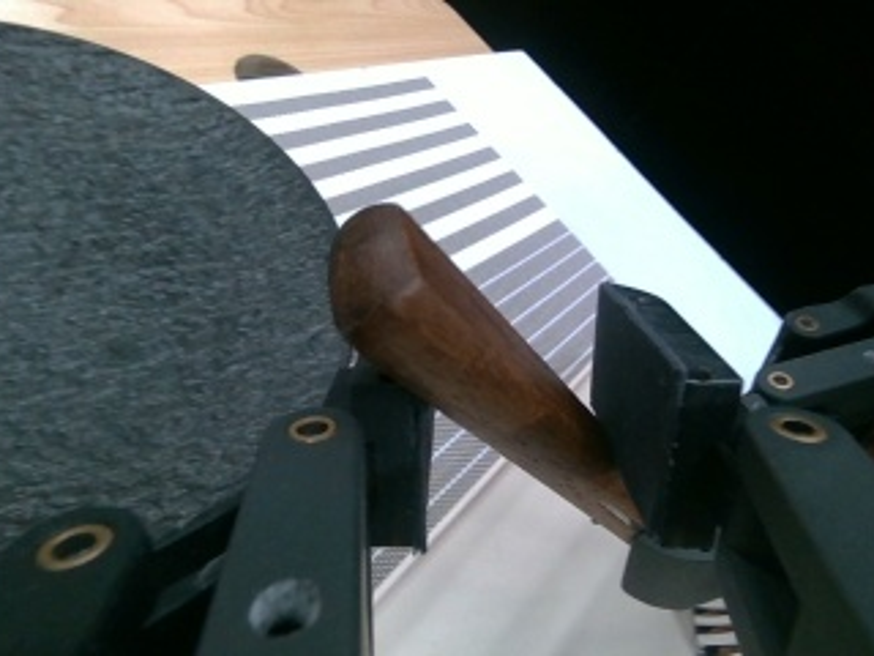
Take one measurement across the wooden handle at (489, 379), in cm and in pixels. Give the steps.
Real size ≈ 1.6 cm
Endpoints: (452, 417), (525, 344)
Size in the image = √((525 − 452)² + (417 − 344)²) = 103 px
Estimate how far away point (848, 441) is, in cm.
7.2
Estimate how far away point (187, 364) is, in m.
0.202
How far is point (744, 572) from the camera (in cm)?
7.5
